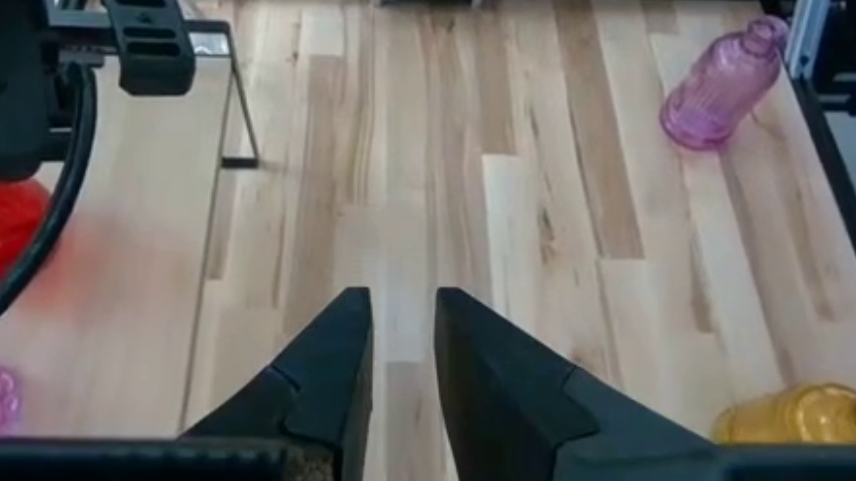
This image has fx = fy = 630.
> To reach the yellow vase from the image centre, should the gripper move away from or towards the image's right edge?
towards
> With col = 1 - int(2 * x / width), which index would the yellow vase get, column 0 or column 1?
column 0
